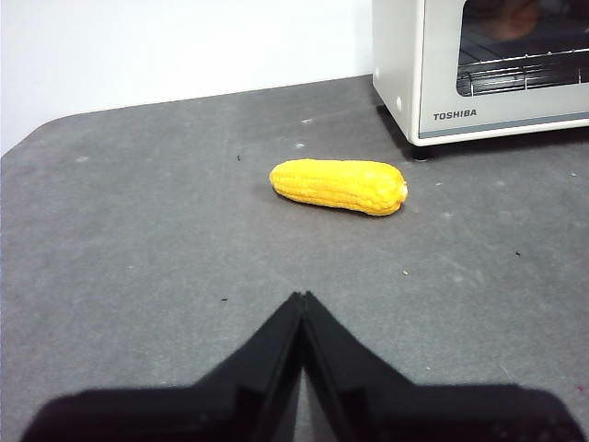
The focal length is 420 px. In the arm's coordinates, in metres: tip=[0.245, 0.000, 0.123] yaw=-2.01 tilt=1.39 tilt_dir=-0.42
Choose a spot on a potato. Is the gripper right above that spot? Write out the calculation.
Potato: pixel (514, 17)
Going straight down, the gripper lands: below the image
Gap right in the image ≈ 0.185 m
Gap up in the image ≈ 0.301 m
Image right, in the arm's axes = (cos(yaw), sin(yaw)) = (cos(-2.01), sin(-2.01)) = (-0.425, -0.905)
Image up, in the arm's axes = (-sin(yaw), cos(yaw)) = (0.905, -0.425)
Move = gap right * image right + gap up * image up = 0.185 * (-0.425, -0.905) + 0.301 * (0.905, -0.425) = (0.194, -0.295) m
New position = tip + move = (0.245, 0.000) + (0.194, -0.295) = (0.439, -0.295) m
Distance to move = sqrt(0.194^2 + (-0.295)^2) = 0.353 m
Lined up (within 0.02 m)? 0.353 >= 0.02, so no
